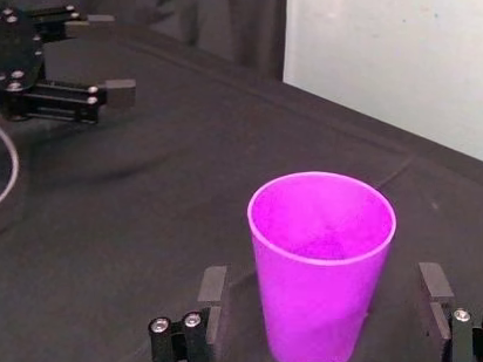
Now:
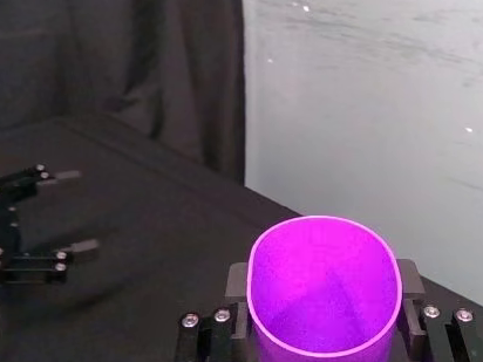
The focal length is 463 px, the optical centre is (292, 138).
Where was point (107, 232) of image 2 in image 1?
[140, 115]
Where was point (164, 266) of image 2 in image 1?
[205, 147]
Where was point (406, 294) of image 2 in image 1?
on the gripper
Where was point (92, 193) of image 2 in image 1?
hidden
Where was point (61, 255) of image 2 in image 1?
[93, 90]
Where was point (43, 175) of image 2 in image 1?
[74, 15]
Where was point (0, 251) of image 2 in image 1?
[22, 74]
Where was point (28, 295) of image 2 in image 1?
[53, 164]
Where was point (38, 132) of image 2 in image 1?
hidden
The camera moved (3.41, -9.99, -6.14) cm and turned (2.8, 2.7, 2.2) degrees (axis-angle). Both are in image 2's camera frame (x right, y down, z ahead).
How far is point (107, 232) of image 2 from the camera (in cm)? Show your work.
In image 1: (140, 115)
Lens distortion: small
Corrected for the turn = (140, 115) rotated by (-2.8, -2.7, -2.2) degrees = (115, 144)
Parallax in y = 144 - 232 = -88 px
Pixels from centre = 144 - 138 = 6 px
Depth = (focal length * move down - pixels from centre * move ahead) / parallax = (463 * (-9.99) - 6 * (-6.14)) / (-88) = (-4625.37 - (-36.84)) / (-88) = -4588.53 / (-88) = 52.1 cm
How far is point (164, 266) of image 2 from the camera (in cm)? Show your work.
In image 1: (205, 147)
Lens distortion: small
Corrected for the turn = (205, 147) rotated by (-2.8, -2.7, -2.2) degrees = (183, 174)
Parallax in y = 174 - 266 = -92 px
Pixels from centre = 174 - 138 = 36 px
Depth = (focal length * move down - pixels from centre * move ahead) / parallax = (463 * (-9.99) - 36 * (-6.14)) / (-92) = (-4625.37 - (-221.04)) / (-92) = -4404.33 / (-92) = 47.9 cm
